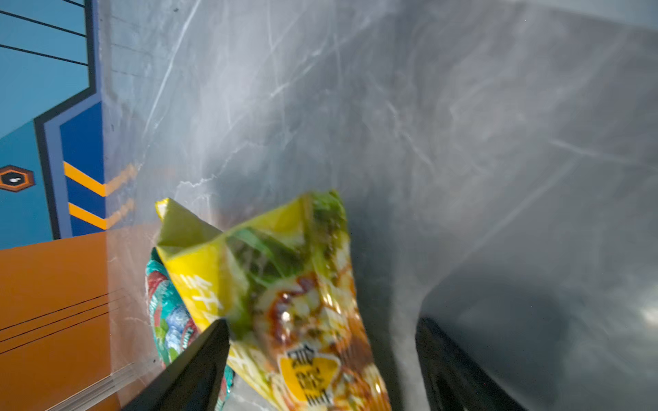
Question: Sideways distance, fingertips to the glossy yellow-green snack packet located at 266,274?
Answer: left by 1.8 cm

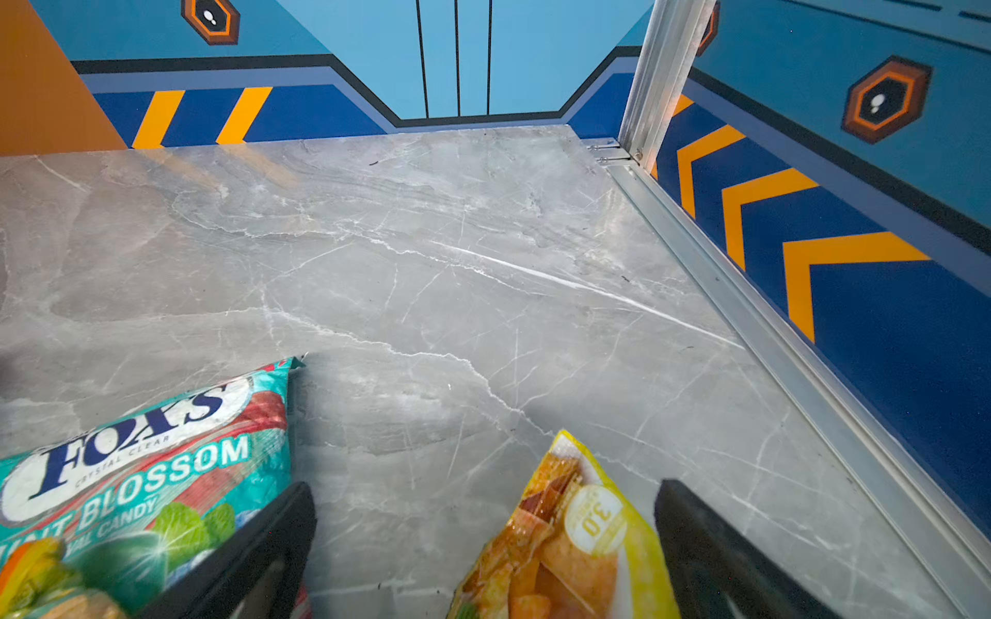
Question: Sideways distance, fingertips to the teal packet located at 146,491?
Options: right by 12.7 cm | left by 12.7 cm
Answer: left by 12.7 cm

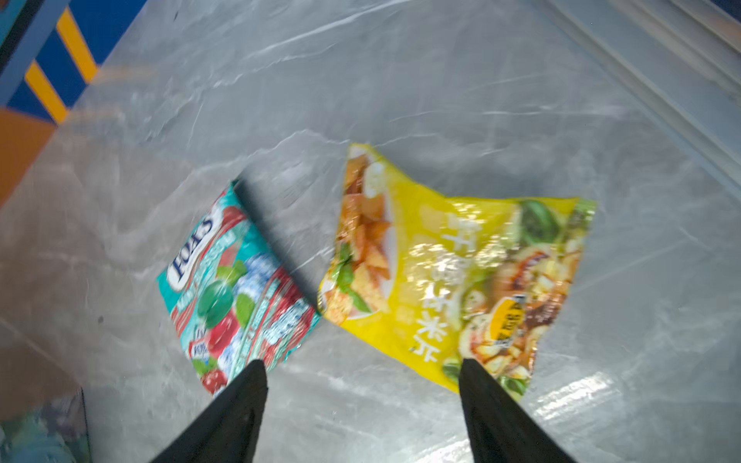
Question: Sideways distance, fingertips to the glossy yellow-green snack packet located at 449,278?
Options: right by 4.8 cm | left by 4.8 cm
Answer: right by 4.8 cm

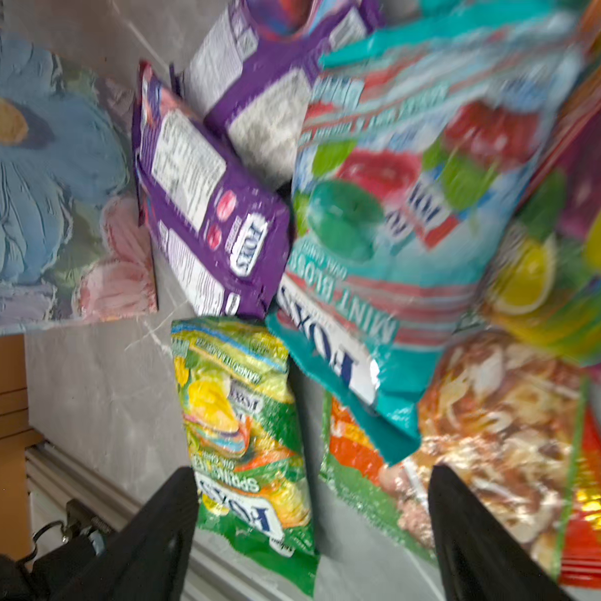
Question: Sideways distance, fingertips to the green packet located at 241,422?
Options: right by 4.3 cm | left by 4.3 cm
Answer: left by 4.3 cm

